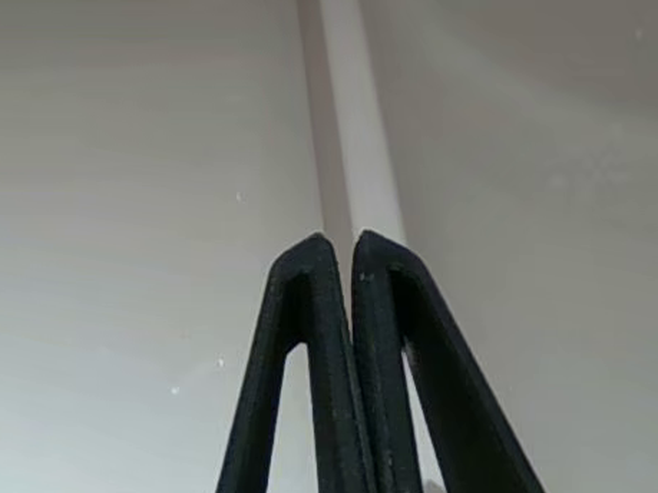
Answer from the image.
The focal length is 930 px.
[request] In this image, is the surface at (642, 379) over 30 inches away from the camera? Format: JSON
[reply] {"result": false}
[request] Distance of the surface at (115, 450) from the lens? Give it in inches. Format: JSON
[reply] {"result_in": 11.5}
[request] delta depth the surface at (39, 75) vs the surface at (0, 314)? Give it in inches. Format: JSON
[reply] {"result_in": 4.1}
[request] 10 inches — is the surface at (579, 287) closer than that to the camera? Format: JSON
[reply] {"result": false}
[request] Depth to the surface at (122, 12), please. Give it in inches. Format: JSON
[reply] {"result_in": 18.7}
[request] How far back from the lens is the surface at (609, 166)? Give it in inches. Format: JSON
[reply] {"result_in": 18.3}
